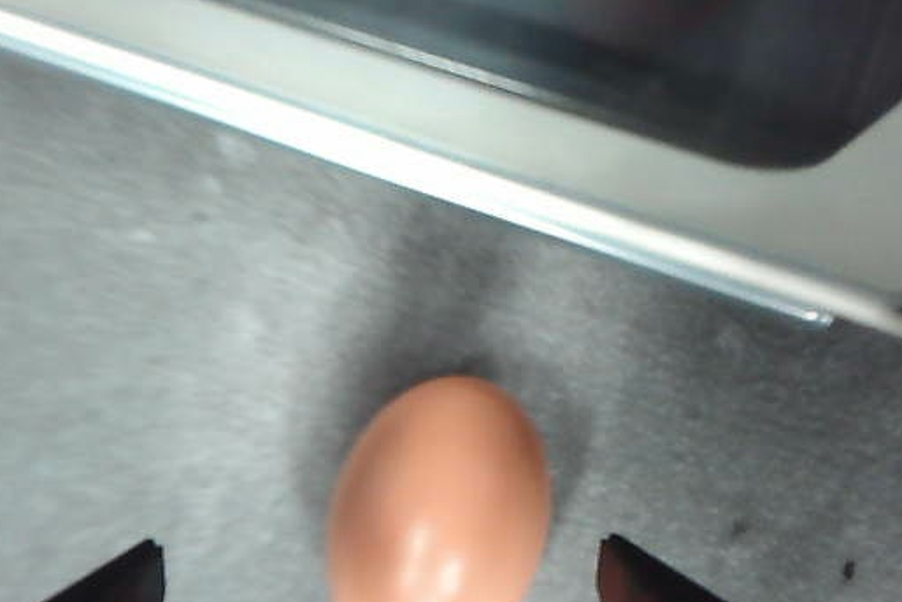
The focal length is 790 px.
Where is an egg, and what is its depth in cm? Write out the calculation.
Location: (437, 522)
Edges: (329, 524), (550, 524)
Apparent span = 550 - 329 = 221 px
Real span ≈ 4.4 cm
Depth = focal length * real span / apparent span = 790 * 4.4 / 221 = 15.7 cm
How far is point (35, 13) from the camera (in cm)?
17.3
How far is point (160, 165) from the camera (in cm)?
20.0
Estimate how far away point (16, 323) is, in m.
0.20
